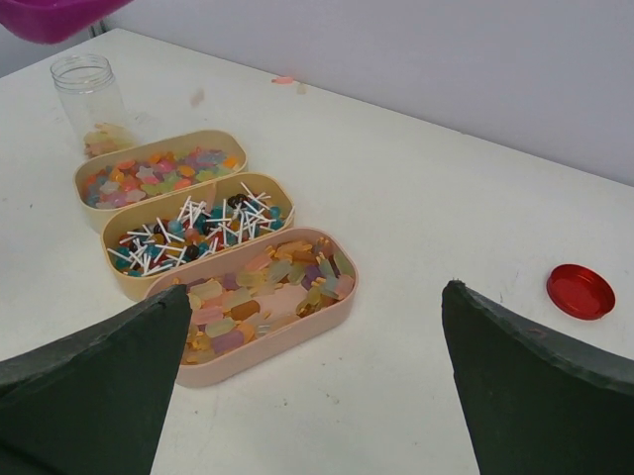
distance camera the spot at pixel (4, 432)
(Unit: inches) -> 2.4
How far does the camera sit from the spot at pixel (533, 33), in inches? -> 20.6
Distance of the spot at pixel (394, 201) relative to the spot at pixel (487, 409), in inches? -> 17.2
